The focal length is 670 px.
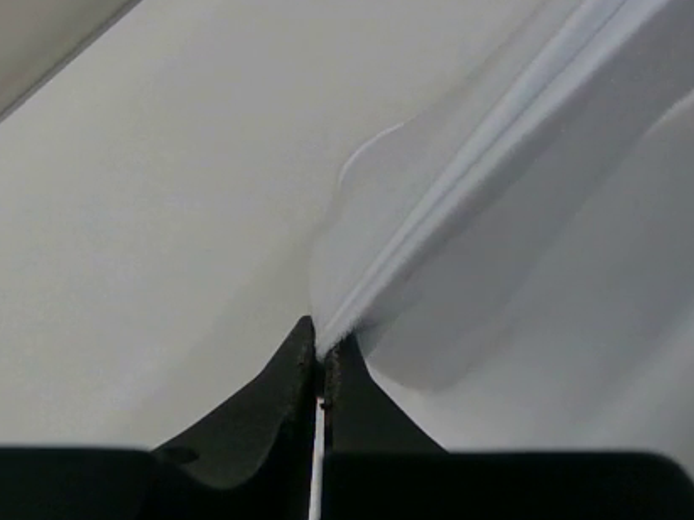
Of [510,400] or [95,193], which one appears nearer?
[510,400]

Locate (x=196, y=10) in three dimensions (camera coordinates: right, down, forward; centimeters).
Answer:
(-15.1, -25.1, 66.4)

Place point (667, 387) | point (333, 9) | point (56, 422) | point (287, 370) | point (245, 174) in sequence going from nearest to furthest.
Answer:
point (287, 370) < point (667, 387) < point (56, 422) < point (245, 174) < point (333, 9)

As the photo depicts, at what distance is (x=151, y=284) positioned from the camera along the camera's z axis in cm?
54.8

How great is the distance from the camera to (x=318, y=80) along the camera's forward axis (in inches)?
23.57

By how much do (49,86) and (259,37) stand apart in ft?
0.719

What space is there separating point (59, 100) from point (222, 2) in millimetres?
188

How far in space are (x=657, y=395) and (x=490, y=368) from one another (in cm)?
11.1

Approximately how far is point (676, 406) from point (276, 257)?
30.9 cm

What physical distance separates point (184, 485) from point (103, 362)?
526 millimetres

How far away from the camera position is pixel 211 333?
0.520 m

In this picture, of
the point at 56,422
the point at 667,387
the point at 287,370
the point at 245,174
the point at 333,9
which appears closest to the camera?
the point at 287,370

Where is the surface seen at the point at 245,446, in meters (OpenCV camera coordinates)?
(-0.012, 0.022, 0.079)

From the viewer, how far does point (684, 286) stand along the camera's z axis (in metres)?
0.465

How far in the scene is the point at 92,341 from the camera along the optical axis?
538mm

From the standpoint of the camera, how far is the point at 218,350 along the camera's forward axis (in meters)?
0.514

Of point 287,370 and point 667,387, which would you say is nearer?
point 287,370

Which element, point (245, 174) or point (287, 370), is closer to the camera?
point (287, 370)

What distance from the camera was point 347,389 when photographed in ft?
0.330

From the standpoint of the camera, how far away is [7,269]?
58.3 cm

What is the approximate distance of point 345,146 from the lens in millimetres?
565

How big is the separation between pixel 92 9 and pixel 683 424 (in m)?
0.657

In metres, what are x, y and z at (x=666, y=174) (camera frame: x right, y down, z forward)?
(0.243, -0.065, 0.500)
